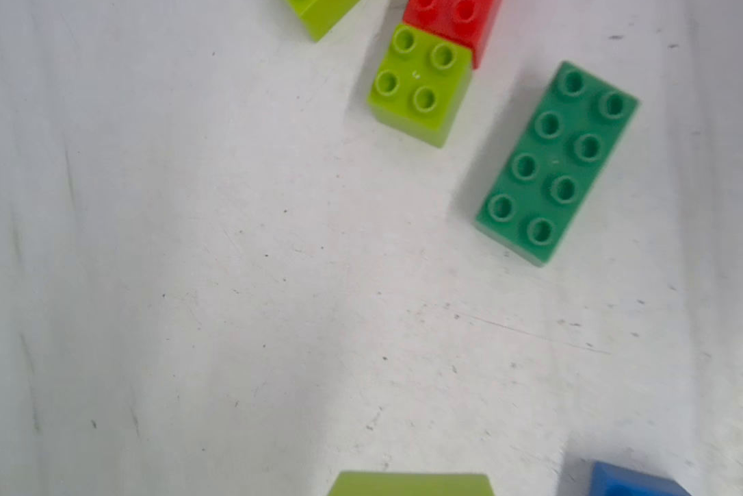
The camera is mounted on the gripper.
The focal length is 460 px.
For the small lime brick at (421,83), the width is 3.2 cm.
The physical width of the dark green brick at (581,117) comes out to 2.8 cm.
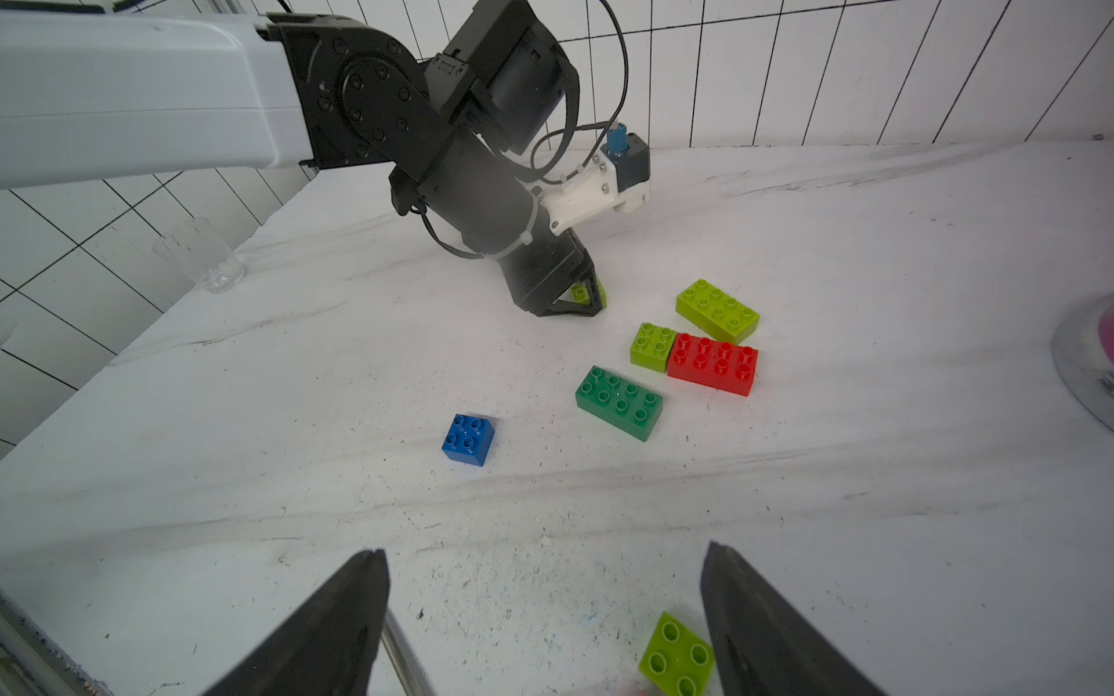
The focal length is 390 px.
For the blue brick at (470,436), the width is 3.5 cm.
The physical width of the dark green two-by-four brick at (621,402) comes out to 3.5 cm.
